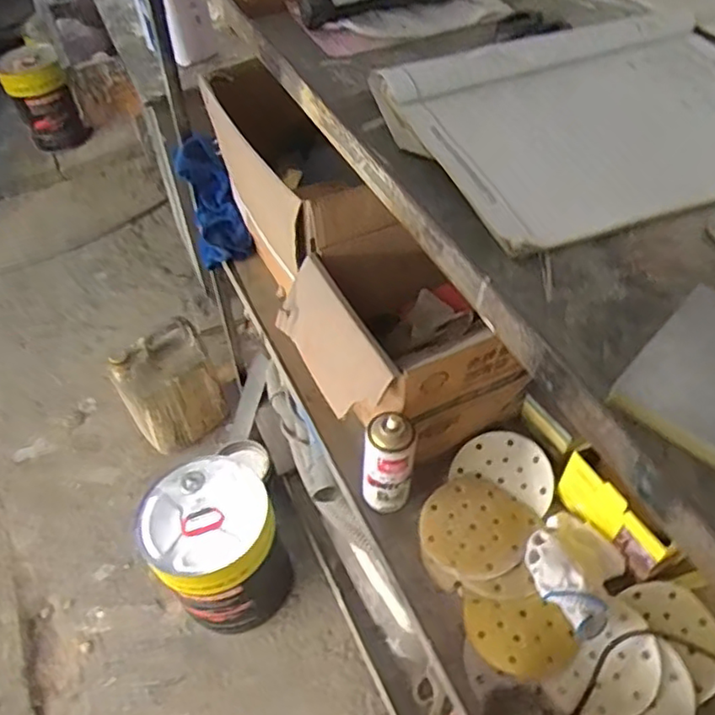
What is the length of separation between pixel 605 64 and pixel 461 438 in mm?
565

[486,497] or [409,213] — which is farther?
[486,497]

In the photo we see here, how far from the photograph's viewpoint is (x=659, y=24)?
1.816 feet

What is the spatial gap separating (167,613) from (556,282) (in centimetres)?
142.0

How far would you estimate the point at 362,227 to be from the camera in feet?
3.043

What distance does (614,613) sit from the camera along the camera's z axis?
782 mm

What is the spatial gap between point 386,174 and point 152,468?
1.554 meters

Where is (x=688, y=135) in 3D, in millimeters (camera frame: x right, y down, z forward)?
(246, -165, 483)

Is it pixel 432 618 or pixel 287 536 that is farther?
pixel 287 536

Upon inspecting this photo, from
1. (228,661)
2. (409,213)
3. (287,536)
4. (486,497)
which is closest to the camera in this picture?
(409,213)

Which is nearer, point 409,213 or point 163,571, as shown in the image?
point 409,213

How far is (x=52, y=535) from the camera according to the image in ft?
5.494

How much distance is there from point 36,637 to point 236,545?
635 millimetres

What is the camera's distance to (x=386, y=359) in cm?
81.5

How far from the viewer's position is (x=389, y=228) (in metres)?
0.942

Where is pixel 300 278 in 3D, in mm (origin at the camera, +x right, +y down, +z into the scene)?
(-82, -114, 936)

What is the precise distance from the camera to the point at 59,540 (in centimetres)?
167.5

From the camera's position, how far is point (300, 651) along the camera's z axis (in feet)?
4.801

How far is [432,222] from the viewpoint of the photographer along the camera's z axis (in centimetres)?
40.7

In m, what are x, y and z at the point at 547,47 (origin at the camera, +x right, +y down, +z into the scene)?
(0.156, -0.254, 0.531)

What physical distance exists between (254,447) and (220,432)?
218mm

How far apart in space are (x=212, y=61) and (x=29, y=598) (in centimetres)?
134.5

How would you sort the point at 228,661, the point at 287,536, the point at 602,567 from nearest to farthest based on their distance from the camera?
1. the point at 602,567
2. the point at 228,661
3. the point at 287,536
